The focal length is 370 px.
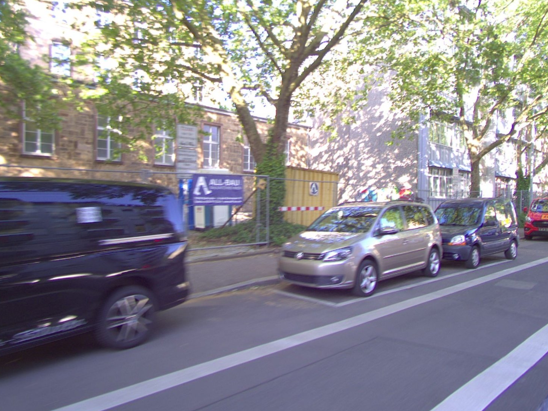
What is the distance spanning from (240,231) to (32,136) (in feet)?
50.4

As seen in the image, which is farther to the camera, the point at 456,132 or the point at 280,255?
the point at 456,132

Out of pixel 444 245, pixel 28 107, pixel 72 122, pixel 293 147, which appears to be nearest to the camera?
pixel 444 245

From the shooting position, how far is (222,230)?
11.7 meters

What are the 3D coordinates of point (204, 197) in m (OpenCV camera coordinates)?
(-1.73, -0.18, 9.24)

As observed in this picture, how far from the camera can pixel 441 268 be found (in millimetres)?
9250

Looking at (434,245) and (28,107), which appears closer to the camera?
(434,245)

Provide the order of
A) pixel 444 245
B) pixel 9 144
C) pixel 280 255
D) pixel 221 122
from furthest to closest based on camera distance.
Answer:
1. pixel 221 122
2. pixel 9 144
3. pixel 444 245
4. pixel 280 255

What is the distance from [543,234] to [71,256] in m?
19.5

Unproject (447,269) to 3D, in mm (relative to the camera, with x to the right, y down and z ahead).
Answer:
(4174, 1477, 9062)

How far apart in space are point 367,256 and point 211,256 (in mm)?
3954

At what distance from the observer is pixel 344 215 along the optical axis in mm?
8522

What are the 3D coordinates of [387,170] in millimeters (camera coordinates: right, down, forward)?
(8428, -2530, 27759)

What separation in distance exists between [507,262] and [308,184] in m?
7.63

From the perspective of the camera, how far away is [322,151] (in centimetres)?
3250

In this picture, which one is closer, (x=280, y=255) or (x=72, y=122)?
(x=280, y=255)

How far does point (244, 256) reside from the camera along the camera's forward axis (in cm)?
953

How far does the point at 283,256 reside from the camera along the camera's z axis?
694 centimetres

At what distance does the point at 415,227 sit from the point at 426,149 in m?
19.9

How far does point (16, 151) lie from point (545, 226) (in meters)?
25.7

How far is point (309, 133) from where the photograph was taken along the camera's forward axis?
3350cm

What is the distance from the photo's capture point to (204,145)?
27.0m

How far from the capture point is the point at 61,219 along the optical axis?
3610 mm
